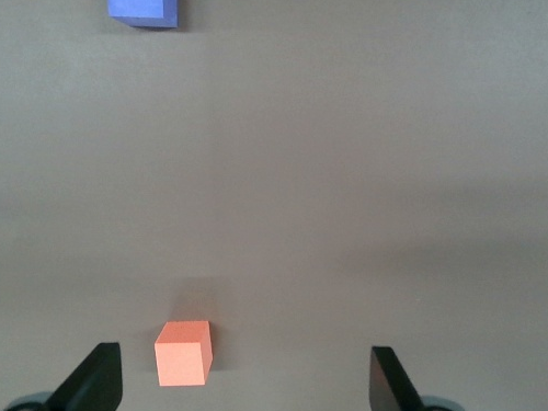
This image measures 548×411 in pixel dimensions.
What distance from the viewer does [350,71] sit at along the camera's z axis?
0.519 metres

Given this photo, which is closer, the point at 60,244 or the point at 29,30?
the point at 29,30

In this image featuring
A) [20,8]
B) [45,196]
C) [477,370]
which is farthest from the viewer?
[477,370]

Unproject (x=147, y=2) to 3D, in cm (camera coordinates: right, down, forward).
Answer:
(-13.5, -21.6, 44.8)

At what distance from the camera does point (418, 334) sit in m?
0.601

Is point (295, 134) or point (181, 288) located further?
point (181, 288)

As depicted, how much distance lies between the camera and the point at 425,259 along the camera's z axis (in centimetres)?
57.4

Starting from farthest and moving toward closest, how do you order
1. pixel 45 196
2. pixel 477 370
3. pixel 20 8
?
pixel 477 370
pixel 45 196
pixel 20 8

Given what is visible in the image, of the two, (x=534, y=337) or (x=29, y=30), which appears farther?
(x=534, y=337)

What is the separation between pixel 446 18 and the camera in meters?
0.501

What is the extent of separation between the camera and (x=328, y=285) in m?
0.586

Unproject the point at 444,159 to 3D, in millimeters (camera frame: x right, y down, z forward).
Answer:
(219, -59, 542)

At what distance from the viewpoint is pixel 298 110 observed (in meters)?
0.531

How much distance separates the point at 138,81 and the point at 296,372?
0.455 m

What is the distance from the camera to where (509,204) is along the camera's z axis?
554 mm

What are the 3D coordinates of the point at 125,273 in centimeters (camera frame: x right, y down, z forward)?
(-20.5, 9.4, 58.7)

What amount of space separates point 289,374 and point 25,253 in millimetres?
408

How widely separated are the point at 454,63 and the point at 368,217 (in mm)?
219

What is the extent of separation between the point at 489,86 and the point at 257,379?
51.0 cm

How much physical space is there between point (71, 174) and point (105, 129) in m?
0.077

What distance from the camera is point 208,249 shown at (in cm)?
57.7

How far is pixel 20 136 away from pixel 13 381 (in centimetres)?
36.7

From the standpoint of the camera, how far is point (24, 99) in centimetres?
53.3
